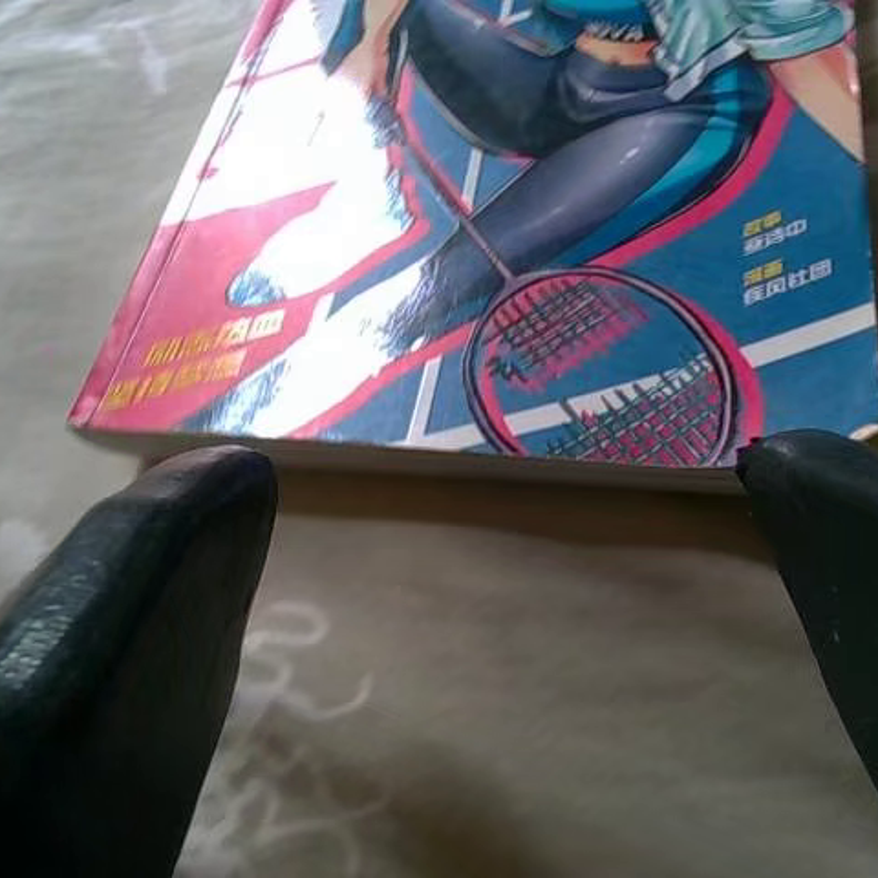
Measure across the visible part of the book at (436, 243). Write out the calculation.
Physical size ≈ 14.2 cm
Edges: (152, 243), (867, 243)
Apparent size = 867 − 152 = 715 px
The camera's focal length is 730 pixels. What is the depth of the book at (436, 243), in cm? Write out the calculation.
Distance from the camera = focal length × physical size / apparent size = 730 × 14.2 / 715 = 14.5 cm
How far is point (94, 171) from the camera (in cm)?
19.6
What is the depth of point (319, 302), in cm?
13.9
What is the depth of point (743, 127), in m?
0.131
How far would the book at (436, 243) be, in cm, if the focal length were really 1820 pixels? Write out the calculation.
Distance from the camera = focal length × physical size / apparent size = 1820 × 14.2 / 715 = 36.1 cm
